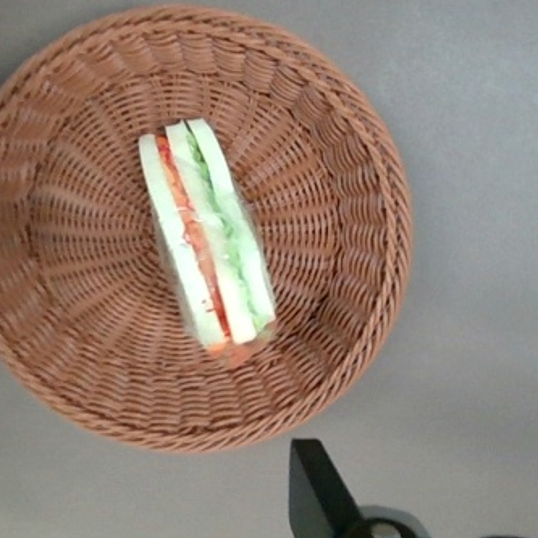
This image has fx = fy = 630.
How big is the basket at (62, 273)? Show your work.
Actual size ~ 29.1 cm
Edges: (21, 67), (344, 390)
Apparent size = sqrt((344 - 21)**2 + (390 - 67)**2) = 457 px
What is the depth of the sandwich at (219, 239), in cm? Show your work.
Actual size ~ 5.1 cm
Edges: (166, 255), (253, 229)
Apparent size = sqrt((253 - 166)**2 + (255 - 229)**2) = 91 px
Distance = focal length * actual size / apparent size = 630 * 5.1 / 91 = 35.3 cm
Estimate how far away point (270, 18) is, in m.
0.41
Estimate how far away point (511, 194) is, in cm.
43.1
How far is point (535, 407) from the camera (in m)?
0.47
